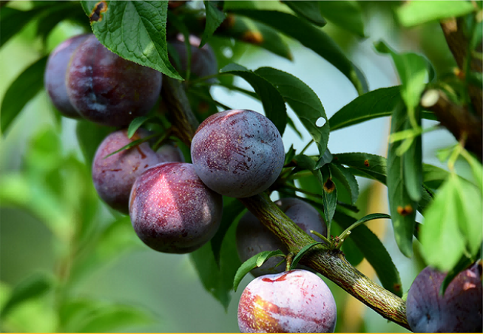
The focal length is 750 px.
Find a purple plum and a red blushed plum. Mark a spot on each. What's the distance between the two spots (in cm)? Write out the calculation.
Purple plum: at (237, 153), depth: about 40.6 cm
Red blushed plum: at (110, 85), depth: about 46.0 cm
Gap in the image plane: about 8.9 cm
Depth gap = 46.0 - 40.6 = 5.4 cm
Distance = sqrt(gap in the image plane^2 + depth gap^2) = sqrt(8.9^2 + 5.4^2) = 10.4 cm
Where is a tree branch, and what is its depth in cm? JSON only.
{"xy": [298, 236], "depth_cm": 40.7}
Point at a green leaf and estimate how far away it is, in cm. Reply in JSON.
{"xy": [400, 189], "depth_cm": 35.2}
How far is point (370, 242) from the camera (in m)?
0.46
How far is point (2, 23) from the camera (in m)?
0.54
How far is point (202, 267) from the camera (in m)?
0.54
